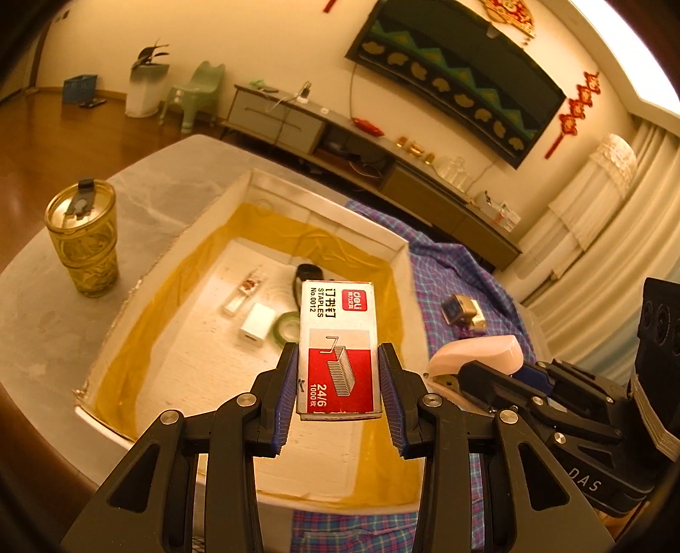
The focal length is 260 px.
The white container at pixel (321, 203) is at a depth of 0.31 m.
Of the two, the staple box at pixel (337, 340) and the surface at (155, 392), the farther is the surface at (155, 392).
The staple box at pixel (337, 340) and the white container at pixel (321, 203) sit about 0.23 m from each other.
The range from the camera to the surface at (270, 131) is 1.38 m.
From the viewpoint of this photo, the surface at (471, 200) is 1.72 m away.
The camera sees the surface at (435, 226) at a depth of 1.62 m.
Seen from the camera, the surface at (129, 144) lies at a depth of 1.11 m.
